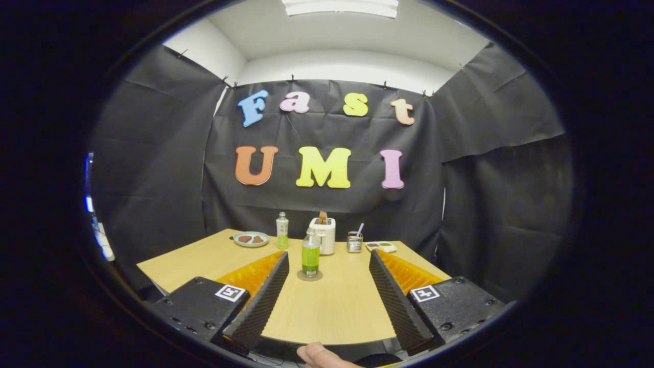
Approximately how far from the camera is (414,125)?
3.541 feet

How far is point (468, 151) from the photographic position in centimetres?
75.6

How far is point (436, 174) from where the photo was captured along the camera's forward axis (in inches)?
40.46

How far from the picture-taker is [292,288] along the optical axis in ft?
1.38

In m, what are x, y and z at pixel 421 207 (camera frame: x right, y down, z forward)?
(0.632, 0.165, 1.033)

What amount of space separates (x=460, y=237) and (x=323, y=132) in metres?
1.25

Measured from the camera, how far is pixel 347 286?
1.486ft

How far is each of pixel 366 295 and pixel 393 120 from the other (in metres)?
1.24

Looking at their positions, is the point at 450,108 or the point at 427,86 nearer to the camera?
the point at 450,108

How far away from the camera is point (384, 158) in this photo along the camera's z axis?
1065mm

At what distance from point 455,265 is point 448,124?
45.98 inches

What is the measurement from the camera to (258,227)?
99.2 cm

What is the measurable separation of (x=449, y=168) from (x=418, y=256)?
2.472 ft

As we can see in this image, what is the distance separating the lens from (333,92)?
109.5 centimetres

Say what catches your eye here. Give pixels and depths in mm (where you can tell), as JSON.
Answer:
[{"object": "wooden table", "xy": [332, 306], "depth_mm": 338}, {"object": "white toaster", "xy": [323, 235], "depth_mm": 734}, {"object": "small flat tray", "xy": [380, 246]}, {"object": "round coaster", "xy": [310, 276], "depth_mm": 517}, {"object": "small glass cup", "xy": [354, 242]}]

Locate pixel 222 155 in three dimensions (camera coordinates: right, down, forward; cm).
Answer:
(-80.8, -27.3, 100.1)
